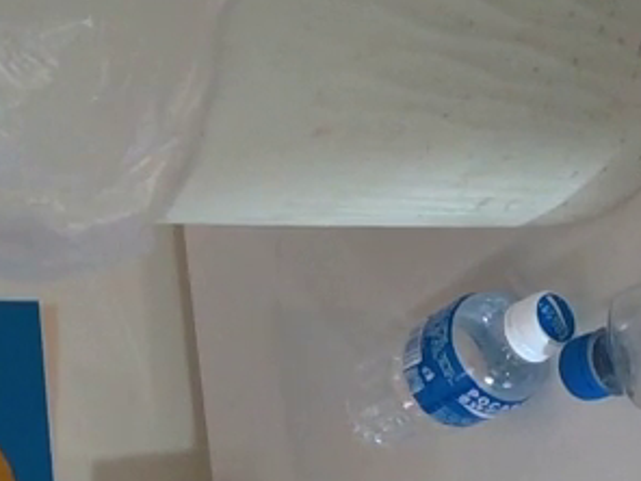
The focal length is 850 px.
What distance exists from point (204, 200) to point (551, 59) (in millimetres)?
133

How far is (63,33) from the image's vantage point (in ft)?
0.712

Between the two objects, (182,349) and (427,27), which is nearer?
(427,27)

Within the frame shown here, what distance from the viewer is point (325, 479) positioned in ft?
2.087

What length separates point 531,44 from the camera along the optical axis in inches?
11.83

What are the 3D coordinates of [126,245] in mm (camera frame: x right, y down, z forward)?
(-63, 3, 294)

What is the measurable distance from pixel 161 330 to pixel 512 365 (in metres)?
0.587

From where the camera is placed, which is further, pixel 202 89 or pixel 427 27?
pixel 427 27

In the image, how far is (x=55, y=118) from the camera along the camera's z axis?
0.757 feet

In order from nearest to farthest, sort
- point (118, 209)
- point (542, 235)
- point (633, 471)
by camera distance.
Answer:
point (118, 209)
point (633, 471)
point (542, 235)

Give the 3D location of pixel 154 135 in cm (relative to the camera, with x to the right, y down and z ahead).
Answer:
(-4.5, -2.8, 25.2)

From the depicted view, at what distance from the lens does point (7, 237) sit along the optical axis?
27.4cm

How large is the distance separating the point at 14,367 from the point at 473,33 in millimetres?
687

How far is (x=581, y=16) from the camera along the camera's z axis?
12.04 inches

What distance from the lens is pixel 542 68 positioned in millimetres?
308

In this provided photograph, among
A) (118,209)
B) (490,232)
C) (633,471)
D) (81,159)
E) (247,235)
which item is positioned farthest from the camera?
(247,235)

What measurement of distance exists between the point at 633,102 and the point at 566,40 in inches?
2.09

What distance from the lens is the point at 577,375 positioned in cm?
36.4

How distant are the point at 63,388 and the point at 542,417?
565 millimetres

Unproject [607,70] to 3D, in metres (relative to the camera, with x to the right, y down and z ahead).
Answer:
(0.110, -0.065, 0.324)

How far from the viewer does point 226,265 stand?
82.0 cm

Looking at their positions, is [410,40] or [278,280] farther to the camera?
[278,280]

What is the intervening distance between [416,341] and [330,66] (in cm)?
20.6
